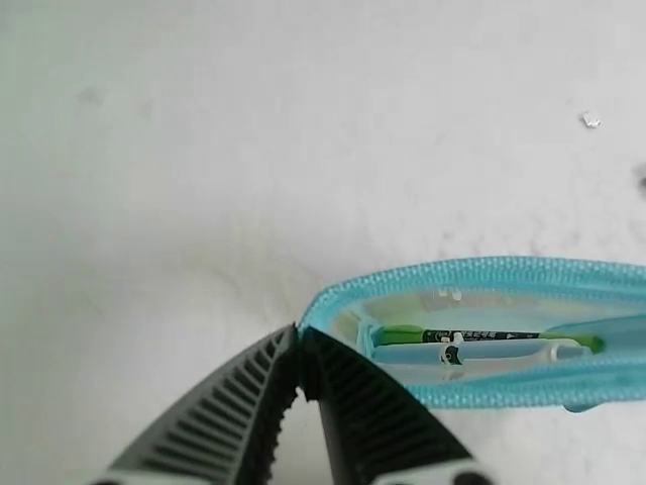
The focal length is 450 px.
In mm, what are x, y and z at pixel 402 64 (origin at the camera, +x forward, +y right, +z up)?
(308, 53, 118)

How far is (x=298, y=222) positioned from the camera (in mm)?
301

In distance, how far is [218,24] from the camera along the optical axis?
0.326m

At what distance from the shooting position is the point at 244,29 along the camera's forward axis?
12.73 inches

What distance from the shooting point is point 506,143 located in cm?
29.5

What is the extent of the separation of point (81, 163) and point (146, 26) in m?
0.109

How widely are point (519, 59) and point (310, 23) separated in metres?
0.143

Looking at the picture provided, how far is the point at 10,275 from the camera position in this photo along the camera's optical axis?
0.316 metres

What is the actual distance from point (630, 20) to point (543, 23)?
57mm

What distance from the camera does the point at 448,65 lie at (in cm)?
30.5

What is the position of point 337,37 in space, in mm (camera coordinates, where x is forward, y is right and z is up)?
(316, 10, 139)

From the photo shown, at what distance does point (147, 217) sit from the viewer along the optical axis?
312mm

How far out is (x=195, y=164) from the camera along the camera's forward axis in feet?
1.029

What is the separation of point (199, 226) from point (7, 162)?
0.498 ft

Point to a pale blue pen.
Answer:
(474,352)
